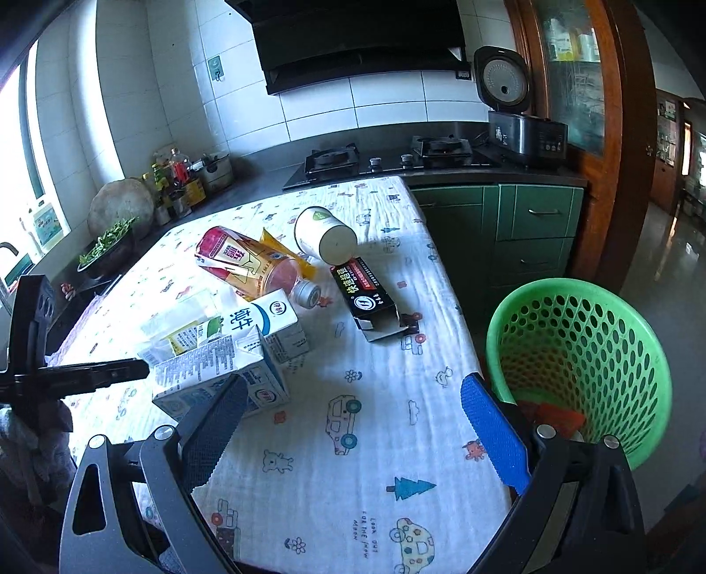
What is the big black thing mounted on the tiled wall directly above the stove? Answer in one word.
Hood
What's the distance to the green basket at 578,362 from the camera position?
31.5 centimetres
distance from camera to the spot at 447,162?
80.4 centimetres
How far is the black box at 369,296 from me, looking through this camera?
28.2 centimetres
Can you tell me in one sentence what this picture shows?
A robot's gripper is over a table with a patterned cloth in a kitchen, with empty-looking packaging such as cartons, a bottle and a cup on it and a green basket standing beside it.
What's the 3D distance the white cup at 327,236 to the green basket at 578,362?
43.0 centimetres
